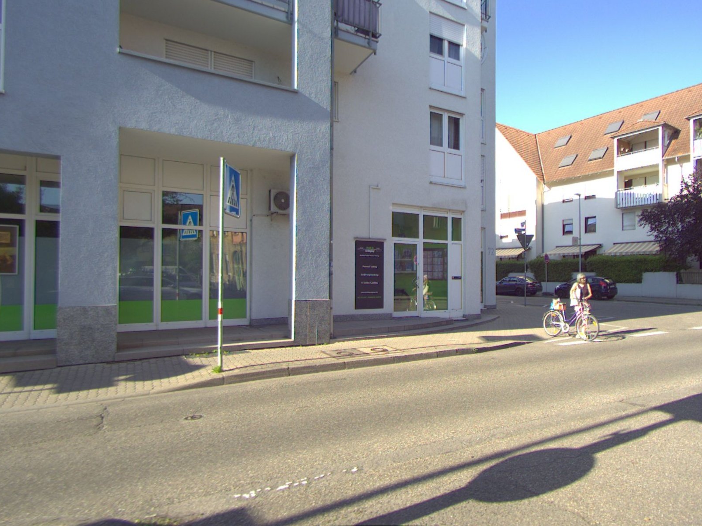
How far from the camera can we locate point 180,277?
997 cm

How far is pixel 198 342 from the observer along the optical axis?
10.1m

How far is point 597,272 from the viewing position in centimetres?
2983

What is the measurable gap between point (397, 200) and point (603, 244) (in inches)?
1102

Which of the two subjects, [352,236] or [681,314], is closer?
[352,236]

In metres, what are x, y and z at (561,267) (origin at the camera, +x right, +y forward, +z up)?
(16.20, 32.16, -0.29)

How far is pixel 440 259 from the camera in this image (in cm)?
1396

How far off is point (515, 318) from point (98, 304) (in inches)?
543

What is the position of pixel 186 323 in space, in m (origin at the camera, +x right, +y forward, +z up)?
(-3.68, 9.97, -1.30)

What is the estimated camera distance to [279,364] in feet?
29.2

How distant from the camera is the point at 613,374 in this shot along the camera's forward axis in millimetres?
7389

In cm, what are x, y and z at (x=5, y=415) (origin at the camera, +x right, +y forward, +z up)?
(-156, 206, -66)

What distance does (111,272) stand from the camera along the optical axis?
7.70 meters

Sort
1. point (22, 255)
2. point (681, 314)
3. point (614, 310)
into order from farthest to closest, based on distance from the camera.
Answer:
point (614, 310)
point (681, 314)
point (22, 255)

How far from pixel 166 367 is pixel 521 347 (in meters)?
8.12

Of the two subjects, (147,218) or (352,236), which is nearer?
(147,218)

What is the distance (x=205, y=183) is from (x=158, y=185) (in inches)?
38.1

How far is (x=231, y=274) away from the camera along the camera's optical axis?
34.6 ft

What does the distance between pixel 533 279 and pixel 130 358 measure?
3178cm

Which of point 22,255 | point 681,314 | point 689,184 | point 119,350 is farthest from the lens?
point 689,184

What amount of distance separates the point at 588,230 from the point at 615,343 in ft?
89.2

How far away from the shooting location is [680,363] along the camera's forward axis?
795 centimetres

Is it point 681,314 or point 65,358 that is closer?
point 65,358
